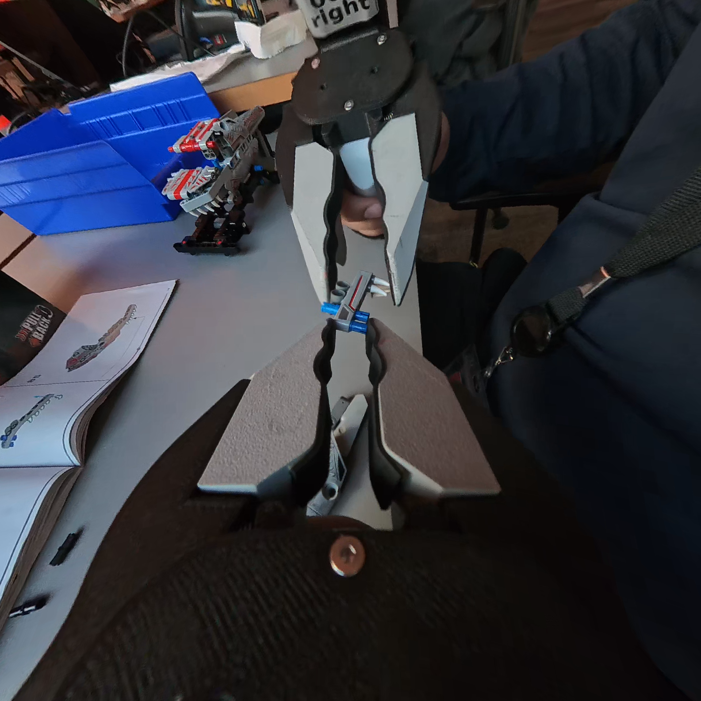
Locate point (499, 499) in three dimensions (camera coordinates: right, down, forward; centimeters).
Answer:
(3.1, 3.1, 6.2)

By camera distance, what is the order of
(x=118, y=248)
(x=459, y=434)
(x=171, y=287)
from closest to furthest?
(x=459, y=434)
(x=171, y=287)
(x=118, y=248)

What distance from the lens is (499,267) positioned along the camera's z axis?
1.077 feet

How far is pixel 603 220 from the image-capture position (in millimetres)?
170

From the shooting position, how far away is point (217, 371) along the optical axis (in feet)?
0.77

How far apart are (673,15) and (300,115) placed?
284 mm

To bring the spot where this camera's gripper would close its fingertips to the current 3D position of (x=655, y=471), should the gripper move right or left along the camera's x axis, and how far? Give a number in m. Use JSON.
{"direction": "right", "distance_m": 0.127}

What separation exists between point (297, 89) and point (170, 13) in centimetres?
376.4

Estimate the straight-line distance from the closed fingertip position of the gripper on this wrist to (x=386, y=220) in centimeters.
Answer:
5.6

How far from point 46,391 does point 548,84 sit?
0.48 meters

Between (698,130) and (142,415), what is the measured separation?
1.183 ft

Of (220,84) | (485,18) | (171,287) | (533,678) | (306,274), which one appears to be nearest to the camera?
(533,678)

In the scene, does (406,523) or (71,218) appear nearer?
(406,523)

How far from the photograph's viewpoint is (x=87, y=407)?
217 millimetres

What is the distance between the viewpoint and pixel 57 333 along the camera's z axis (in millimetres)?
307

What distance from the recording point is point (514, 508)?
2.38 inches

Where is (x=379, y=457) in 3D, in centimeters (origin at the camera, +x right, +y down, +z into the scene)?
(0.7, 2.7, 7.3)

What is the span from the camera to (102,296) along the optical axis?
1.084ft

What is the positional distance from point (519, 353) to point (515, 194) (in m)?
0.24

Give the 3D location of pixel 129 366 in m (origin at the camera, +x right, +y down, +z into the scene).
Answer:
(-0.189, 0.014, 0.252)

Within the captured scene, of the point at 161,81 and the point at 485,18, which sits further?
the point at 485,18

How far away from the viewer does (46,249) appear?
43.0cm

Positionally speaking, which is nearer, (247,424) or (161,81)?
(247,424)

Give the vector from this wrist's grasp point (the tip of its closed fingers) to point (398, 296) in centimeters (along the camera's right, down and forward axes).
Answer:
(2.5, -1.3, 0.2)

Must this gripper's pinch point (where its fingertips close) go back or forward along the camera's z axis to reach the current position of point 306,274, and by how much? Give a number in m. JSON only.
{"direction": "forward", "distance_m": 0.128}

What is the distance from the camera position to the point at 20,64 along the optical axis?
291.8cm

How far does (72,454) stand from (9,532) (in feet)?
0.16
